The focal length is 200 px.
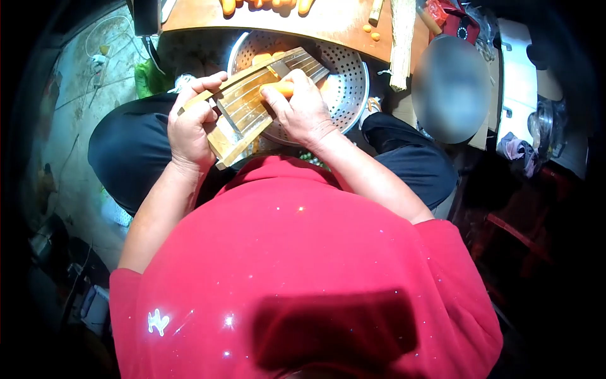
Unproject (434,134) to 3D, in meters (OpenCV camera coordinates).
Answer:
(0.551, -0.203, 0.682)

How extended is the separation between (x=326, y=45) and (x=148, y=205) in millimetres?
550

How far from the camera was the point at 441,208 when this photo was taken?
1144mm

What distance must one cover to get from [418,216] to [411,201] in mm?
25

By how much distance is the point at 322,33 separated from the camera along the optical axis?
1.130 ft

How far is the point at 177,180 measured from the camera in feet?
0.66

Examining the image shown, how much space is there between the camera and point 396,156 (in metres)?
0.37

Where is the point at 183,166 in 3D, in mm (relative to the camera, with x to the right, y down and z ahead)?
(-147, -19, 202)

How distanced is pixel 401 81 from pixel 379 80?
0.27m

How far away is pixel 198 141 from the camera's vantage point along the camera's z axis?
0.19 m

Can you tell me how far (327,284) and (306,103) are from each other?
0.22 meters

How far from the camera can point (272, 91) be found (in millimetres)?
258

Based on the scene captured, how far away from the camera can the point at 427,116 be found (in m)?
0.69

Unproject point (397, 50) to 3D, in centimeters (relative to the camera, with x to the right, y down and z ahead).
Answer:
(22.9, -32.9, 36.2)

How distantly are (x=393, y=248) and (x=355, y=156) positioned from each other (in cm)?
15.0

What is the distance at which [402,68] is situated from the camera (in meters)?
0.38

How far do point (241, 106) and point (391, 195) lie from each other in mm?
246

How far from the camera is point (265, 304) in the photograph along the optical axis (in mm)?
120
